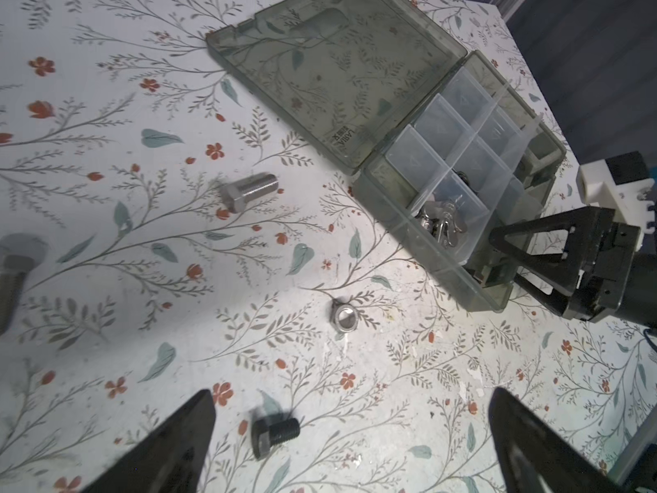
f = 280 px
Q: How far is the silver screw @ (x=240, y=192) from my fingertips?
A: approx. 19.9 cm
Q: How far apart sideways are the gripper tips and the black screw @ (x=267, y=435), and in what direction?
A: left: 5.9 cm
Q: How far forward is the black screw @ (x=267, y=435), measured from the fingertips along where the gripper points?
A: approx. 6.1 cm
Q: End effector frame, image vertical: up or down toward the black screw @ (x=267, y=435)?
A: down
